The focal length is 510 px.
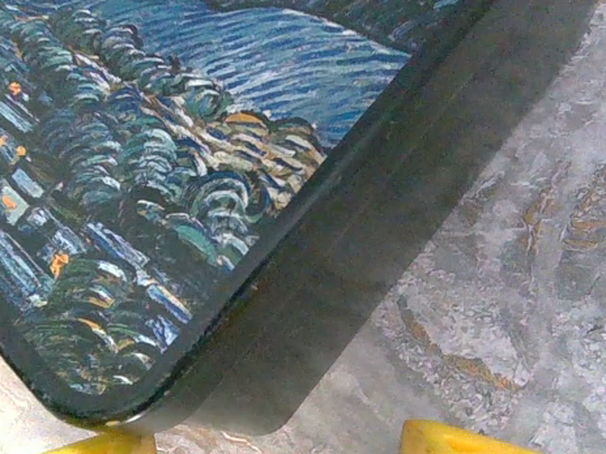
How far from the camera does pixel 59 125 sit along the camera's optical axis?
8.9cm

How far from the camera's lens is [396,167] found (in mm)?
90

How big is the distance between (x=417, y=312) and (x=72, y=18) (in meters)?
0.11

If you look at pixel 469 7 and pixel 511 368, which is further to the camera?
pixel 511 368

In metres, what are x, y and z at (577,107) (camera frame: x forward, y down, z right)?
(0.167, -0.037, 0.086)

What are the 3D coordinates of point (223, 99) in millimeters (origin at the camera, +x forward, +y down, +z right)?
(84, -21, -13)

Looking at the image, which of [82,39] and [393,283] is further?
[393,283]

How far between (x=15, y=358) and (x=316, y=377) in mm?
86

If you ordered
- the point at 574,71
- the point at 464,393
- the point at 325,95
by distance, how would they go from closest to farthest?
the point at 325,95 → the point at 464,393 → the point at 574,71

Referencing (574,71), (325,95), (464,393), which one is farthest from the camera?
(574,71)

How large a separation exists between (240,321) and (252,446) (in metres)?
0.09

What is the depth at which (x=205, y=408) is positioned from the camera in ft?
0.29

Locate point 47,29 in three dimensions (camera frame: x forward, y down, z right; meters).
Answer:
(0.101, -0.039, -0.051)

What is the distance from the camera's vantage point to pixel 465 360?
14.1 cm

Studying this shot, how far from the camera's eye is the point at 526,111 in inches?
6.45

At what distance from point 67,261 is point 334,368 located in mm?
91

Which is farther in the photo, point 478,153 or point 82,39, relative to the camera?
point 478,153

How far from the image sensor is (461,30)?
3.17 inches

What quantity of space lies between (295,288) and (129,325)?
0.089ft

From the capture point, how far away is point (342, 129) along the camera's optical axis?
0.251ft

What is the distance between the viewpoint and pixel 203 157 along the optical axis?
80 mm

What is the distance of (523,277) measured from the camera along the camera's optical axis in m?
0.15

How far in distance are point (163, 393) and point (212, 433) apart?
8.8cm
